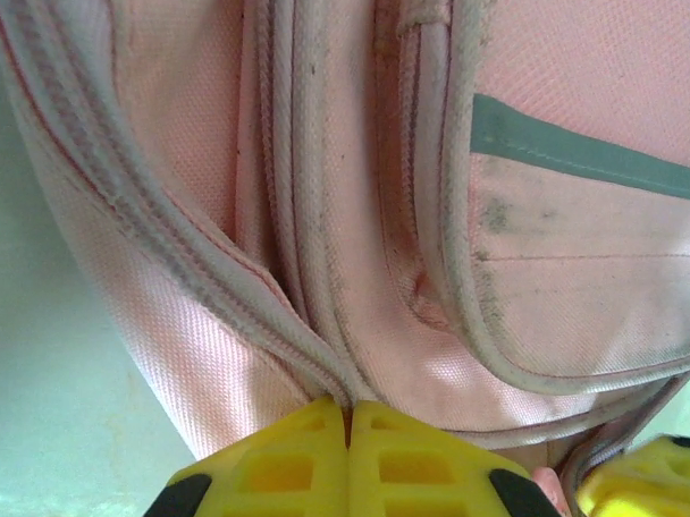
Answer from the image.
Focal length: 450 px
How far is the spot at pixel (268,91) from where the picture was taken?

approximately 7.6 centimetres

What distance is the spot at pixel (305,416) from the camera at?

approximately 8.3 centimetres

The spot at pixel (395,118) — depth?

approximately 8.6 centimetres

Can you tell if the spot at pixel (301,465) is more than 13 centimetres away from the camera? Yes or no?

no

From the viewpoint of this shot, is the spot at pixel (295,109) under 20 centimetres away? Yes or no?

yes

